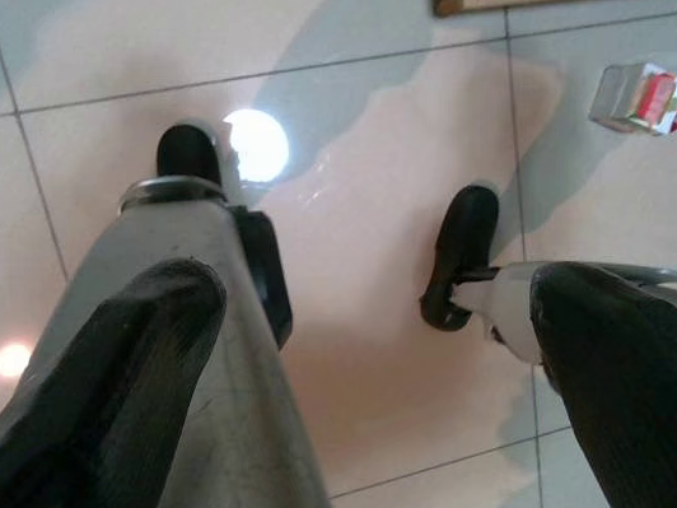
From the camera, how far is the spot at (80, 175)?

around 59.1 centimeters

What's the distance from my viewpoint to the spot at (326, 224)?

around 66.9 centimeters

Checking: how far is the spot at (326, 224) from the spot at (495, 194)?

around 23.2 centimeters

distance camera the spot at (29, 211)

around 58.9 centimeters

Find the distance between the spot at (271, 194) and the camera.

around 64.6 centimeters

Give me the depth of the spot at (647, 18).

around 66.5 centimeters

Give the depth of the spot at (420, 239) relative to the camera.

around 69.7 centimeters

Could you estimate how far the spot at (495, 194) is from the camera?

around 68.7 centimeters

